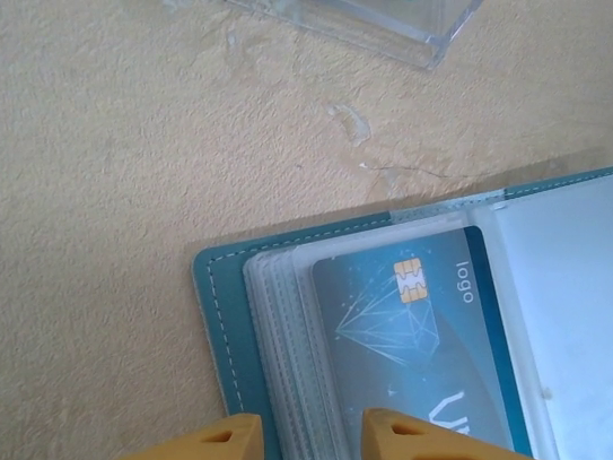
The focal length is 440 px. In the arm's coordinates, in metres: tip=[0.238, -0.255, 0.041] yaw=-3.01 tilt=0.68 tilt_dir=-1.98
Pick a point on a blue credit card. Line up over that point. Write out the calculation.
Blue credit card: pixel (411, 311)
Where the gripper would land: (284, 414)
Gap right in the picture ≈ 0.034 m
Gap up in the picture ≈ 0.026 m
Picture right, in the arm's axes = (cos(yaw), sin(yaw)) = (cos(-3.01), sin(-3.01)) = (-0.991, -0.131)
Picture up, in the arm's axes = (-sin(yaw), cos(yaw)) = (0.131, -0.991)
Move = gap right × picture right + gap up × picture up = 0.034 × (-0.991, -0.131) + 0.026 × (0.131, -0.991) = (-0.030, -0.030) m
Goal = tip + move = (0.238, -0.255) + (-0.030, -0.030) = (0.208, -0.285) m
Length of the move = √((-0.030)² + (-0.030)²) = 0.042 m
Lined up before the move (within 0.02 m)? 0.042 ≥ 0.02, so no
